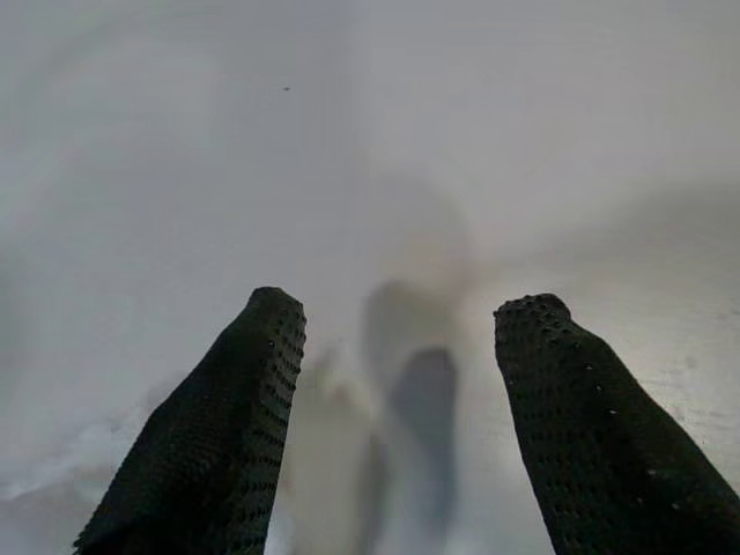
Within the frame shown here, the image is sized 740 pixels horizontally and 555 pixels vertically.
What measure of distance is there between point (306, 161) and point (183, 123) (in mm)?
44

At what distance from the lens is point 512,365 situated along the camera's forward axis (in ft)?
0.32

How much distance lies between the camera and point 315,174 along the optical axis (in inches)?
5.44

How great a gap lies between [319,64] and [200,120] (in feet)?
0.14

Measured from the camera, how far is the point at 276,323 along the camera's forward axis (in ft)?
0.29

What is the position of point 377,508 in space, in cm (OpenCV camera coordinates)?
(0.2, 5.4, 10.8)

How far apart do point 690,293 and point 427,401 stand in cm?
7.2

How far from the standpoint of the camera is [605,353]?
0.07 meters

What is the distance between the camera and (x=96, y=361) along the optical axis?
124mm

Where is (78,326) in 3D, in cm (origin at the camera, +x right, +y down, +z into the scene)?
(-8.0, 1.5, 12.8)

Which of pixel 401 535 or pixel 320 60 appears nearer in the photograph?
pixel 401 535

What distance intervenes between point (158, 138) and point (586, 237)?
0.13m

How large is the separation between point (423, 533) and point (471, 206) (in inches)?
3.28

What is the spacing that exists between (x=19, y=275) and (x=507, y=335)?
0.445ft

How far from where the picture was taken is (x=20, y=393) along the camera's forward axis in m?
0.12

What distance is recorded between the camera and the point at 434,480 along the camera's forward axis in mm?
109

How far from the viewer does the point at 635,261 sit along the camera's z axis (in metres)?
0.12

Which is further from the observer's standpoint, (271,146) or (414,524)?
(271,146)

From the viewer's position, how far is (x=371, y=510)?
108 mm

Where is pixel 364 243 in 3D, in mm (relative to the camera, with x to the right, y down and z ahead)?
(-1, -8, 129)
